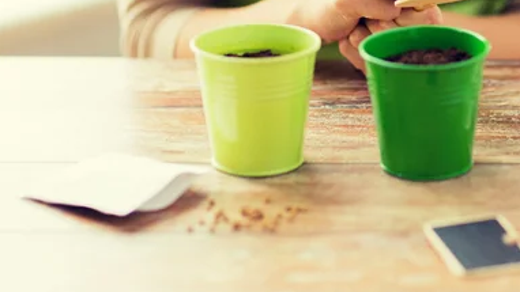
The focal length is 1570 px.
1. Please tell me how long the white paper at (116, 185) is.
roughly 11.4 cm
2. Need depth of the small black chalkboard tag at (479, 246) from the camera.
roughly 89.5 cm
3. Measure the white paper at (116, 185) to the small black chalkboard tag at (479, 246), straight line.
roughly 23.7 cm
